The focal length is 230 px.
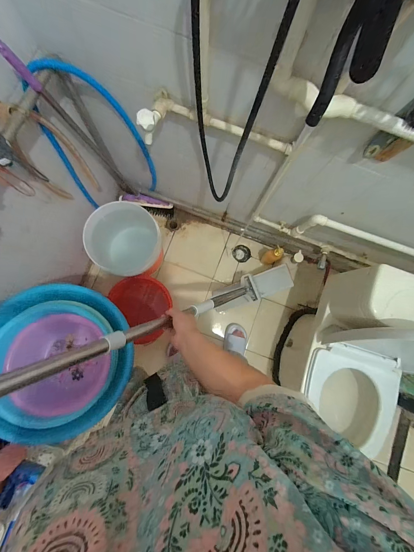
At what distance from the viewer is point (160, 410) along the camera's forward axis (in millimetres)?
330

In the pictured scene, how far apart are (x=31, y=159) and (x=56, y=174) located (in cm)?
13.1

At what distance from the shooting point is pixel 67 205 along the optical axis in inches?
36.66

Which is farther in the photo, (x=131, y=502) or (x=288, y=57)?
(x=288, y=57)

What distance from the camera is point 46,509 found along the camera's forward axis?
0.701 feet

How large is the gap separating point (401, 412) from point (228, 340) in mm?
1060

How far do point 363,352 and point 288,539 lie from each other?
888mm

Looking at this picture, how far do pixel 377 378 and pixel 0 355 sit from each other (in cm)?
127.4

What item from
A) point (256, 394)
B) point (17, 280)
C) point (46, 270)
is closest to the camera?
point (256, 394)

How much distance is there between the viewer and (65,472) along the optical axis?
9.90 inches

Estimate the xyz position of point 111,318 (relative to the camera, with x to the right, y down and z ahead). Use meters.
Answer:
(-0.321, 0.141, 0.780)

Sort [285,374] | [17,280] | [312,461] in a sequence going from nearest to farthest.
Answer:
[312,461]
[17,280]
[285,374]

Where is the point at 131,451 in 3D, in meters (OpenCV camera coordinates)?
(-0.086, 0.200, 0.266)

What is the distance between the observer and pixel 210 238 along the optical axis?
1.366 meters

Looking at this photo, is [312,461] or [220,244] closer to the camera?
[312,461]

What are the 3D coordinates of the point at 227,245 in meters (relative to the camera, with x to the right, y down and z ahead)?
(0.118, -0.180, 1.360)

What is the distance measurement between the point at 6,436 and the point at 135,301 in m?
0.537

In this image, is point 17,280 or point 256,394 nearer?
point 256,394

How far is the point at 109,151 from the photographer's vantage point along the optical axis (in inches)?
37.43

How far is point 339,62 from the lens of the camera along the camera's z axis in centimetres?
33.3

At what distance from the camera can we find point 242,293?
110.2 cm

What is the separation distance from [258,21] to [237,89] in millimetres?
132

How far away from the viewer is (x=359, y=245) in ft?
3.968
